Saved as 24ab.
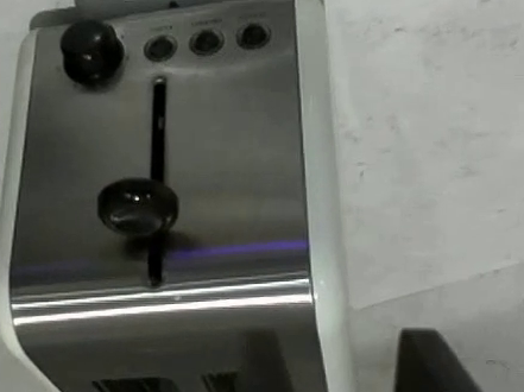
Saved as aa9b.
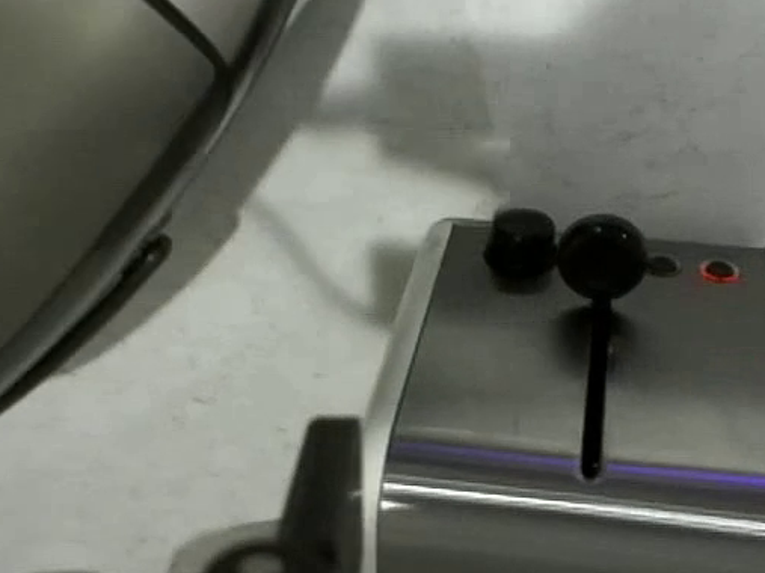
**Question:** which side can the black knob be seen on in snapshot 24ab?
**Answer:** Left.

